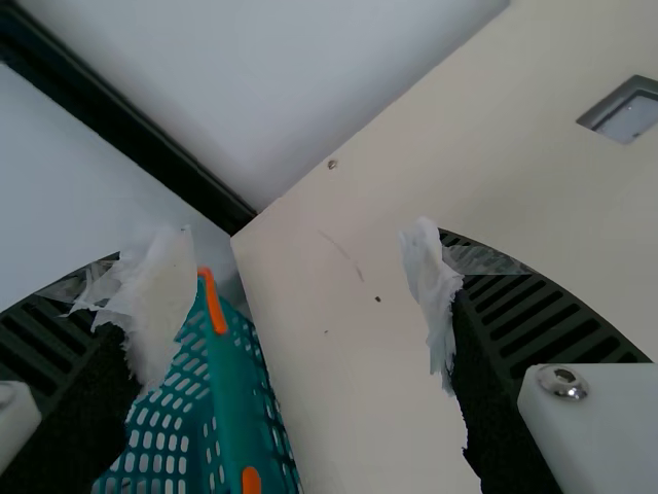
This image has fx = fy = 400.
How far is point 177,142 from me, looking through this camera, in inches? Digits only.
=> 19.4
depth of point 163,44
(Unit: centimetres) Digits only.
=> 43.2
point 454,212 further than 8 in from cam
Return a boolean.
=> true
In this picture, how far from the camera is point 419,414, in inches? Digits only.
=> 11.9
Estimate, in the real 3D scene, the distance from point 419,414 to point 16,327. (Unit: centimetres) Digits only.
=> 28.0
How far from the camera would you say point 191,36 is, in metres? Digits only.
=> 0.437
